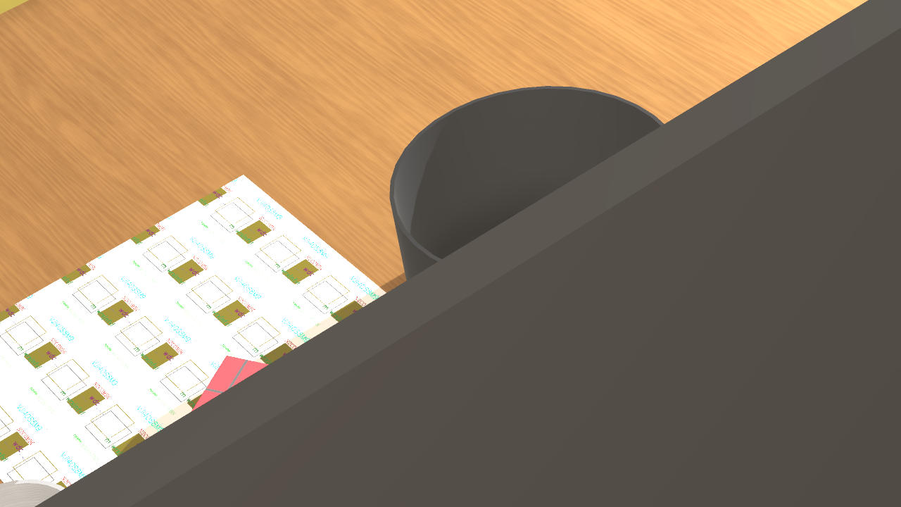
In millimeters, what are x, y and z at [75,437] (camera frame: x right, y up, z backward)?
(-256, -126, -1347)

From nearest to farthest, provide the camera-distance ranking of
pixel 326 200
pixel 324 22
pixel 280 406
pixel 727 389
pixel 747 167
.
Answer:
pixel 280 406 → pixel 747 167 → pixel 727 389 → pixel 326 200 → pixel 324 22

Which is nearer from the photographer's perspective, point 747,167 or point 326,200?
point 747,167

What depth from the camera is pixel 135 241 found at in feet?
4.89

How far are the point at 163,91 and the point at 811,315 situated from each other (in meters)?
0.95

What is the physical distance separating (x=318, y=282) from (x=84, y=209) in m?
0.22

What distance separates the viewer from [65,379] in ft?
4.56

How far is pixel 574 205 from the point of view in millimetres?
660

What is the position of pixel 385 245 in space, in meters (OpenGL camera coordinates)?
(-0.048, 0.006, -1.458)

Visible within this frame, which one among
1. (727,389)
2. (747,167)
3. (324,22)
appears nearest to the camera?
(747,167)

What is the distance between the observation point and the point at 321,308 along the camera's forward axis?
4.643 ft

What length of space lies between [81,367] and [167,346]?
0.205 feet

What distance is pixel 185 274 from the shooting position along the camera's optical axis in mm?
1458

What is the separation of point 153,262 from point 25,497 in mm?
324

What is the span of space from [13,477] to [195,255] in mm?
233

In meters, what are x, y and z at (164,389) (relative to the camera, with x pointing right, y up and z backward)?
(-0.199, -0.095, -1.372)

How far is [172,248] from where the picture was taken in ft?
4.86

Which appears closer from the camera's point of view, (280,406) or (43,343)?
(280,406)

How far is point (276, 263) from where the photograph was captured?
145.7 centimetres

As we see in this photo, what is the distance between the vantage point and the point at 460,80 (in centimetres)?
159.5

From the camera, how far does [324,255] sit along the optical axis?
4.781 ft

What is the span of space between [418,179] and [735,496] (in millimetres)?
607
